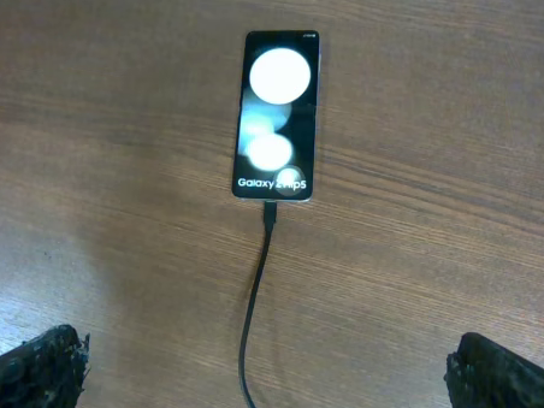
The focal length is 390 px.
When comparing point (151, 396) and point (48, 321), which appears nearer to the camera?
point (151, 396)

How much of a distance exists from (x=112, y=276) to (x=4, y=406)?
0.956 ft

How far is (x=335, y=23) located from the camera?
0.379 m

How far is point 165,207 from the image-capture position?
0.353m

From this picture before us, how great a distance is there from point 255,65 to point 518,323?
1.026 feet

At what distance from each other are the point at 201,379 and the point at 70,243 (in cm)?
17.0

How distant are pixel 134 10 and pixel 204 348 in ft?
1.130

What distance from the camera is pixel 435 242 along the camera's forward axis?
32.3 centimetres

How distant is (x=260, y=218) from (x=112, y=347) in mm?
167

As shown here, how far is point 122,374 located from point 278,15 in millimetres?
362

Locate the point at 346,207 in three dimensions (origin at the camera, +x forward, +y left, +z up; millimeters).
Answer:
(337, -64, -3)

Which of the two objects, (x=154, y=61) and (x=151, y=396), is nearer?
(x=151, y=396)

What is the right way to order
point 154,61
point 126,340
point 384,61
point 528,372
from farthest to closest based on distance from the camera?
point 154,61, point 384,61, point 126,340, point 528,372

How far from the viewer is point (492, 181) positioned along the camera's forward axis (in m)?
0.329

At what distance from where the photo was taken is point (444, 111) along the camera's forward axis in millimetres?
348

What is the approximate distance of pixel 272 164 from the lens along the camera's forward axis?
34.6 centimetres

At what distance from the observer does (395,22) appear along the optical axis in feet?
1.225

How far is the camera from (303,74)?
14.24 inches

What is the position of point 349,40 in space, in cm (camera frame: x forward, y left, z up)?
(37.4, -7.4, 15.7)

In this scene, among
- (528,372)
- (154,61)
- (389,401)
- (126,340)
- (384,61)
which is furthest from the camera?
(154,61)

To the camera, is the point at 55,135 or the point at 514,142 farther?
the point at 55,135

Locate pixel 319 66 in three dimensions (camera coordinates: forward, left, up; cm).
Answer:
(36.9, -4.5, 13.0)

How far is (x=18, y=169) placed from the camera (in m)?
0.376
